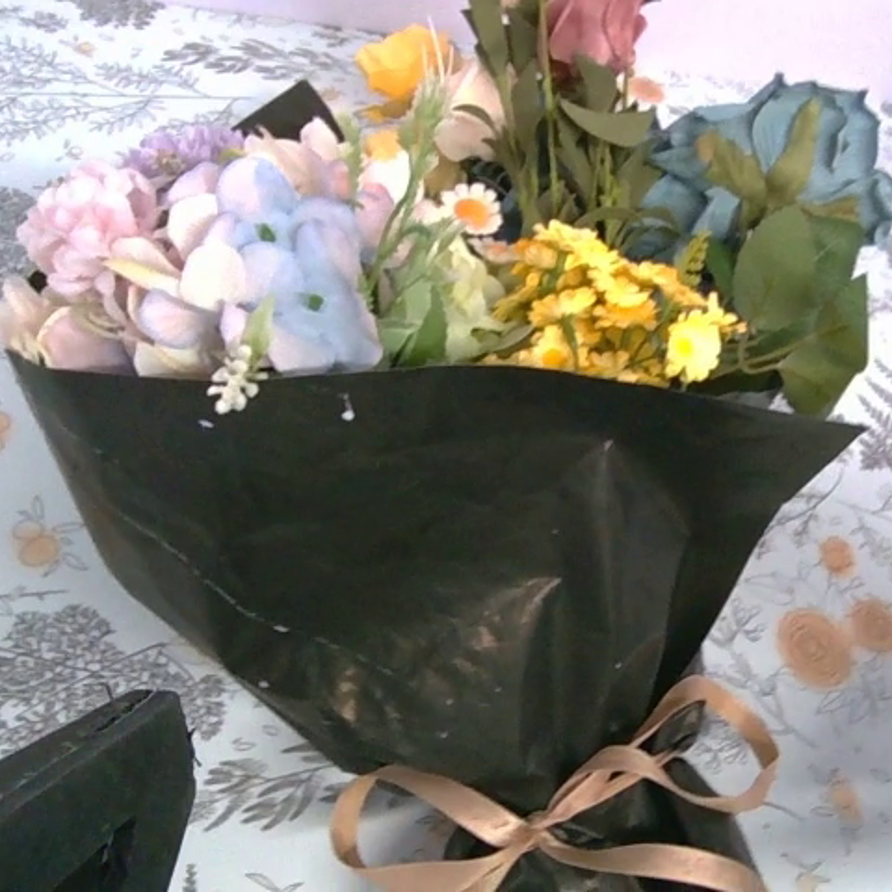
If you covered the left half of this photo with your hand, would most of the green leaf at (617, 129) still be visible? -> yes
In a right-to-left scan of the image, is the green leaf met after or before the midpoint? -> before
